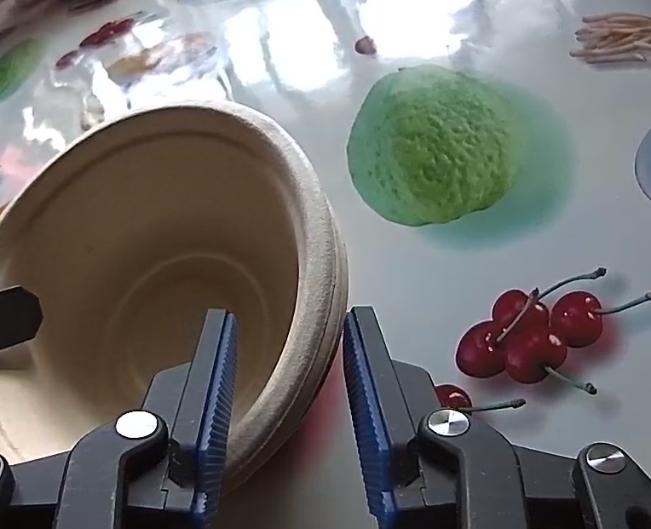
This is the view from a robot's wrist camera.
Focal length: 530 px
Is the camera more than 30 cm away from point (542, 219)?
No.
Work out how much farther point (514, 308) lies from the camera than point (131, 451) does. Tell me briefly.
Relative to point (131, 451), point (514, 308) is further back by 8.8 cm.
what's the real distance point (224, 418) to point (404, 471)
Tell me briefly.
The distance separating point (224, 418) and point (404, 471) is roughly 3.4 cm.
